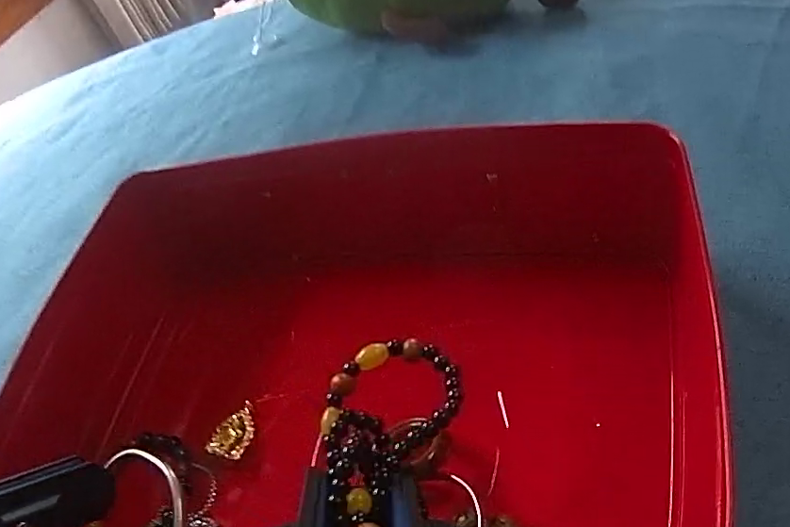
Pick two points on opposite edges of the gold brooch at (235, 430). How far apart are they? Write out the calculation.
Physical size ≈ 2.5 cm
Opposite edges: (218, 457), (251, 408)
Size in the image = √((251 - 218)² + (457 - 408)²) = 59 px
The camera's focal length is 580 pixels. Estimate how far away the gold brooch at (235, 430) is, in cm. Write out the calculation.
Depth = focal length · physical size / size in the image = 580 · 2.5 / 59 = 24.6 cm
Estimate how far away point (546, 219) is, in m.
0.22
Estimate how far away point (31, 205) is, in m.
0.45
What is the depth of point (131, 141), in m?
0.44
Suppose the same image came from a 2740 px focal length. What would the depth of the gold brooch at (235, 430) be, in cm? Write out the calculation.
Depth = focal length · physical size / size in the image = 2740 · 2.5 / 59 = 116.1 cm
